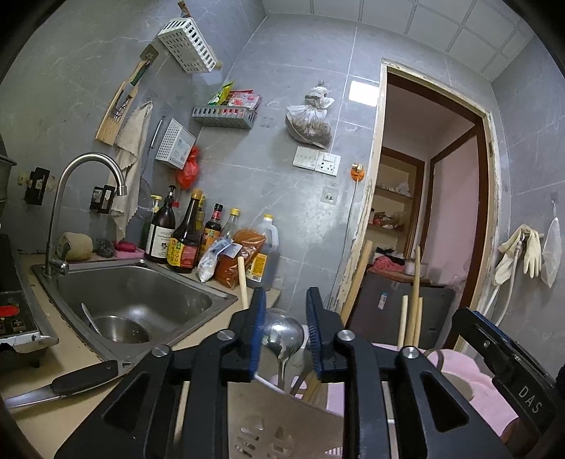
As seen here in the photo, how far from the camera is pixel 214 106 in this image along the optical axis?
723 millimetres

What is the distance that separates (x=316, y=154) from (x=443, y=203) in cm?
142.0

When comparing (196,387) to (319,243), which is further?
(319,243)

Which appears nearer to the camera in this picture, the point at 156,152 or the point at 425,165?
the point at 156,152

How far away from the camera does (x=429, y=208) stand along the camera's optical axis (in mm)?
1718

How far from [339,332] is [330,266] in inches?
27.96

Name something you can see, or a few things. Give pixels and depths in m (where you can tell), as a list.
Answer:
- steel ladle (284, 335): 0.151 m
- bowl (120, 328): 0.374 m
- black-handled knife (70, 385)
- tap (59, 197)
- beige slotted holder (268, 423): 0.094 m
- steel sink (141, 292): 0.532 m

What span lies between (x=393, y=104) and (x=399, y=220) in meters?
1.160

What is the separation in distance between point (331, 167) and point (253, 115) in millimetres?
387

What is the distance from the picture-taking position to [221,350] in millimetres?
71

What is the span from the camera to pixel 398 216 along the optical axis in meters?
2.015

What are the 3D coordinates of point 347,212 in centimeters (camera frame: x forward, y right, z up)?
(76.9, 23.3, 9.3)

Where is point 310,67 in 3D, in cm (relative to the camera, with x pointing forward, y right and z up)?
(79.7, 12.9, 82.1)

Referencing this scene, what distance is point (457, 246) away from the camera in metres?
1.165

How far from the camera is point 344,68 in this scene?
2.555ft

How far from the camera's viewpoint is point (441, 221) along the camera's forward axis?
1.469 meters

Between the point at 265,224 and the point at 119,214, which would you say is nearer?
the point at 119,214

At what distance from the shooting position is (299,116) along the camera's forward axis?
2.289 feet
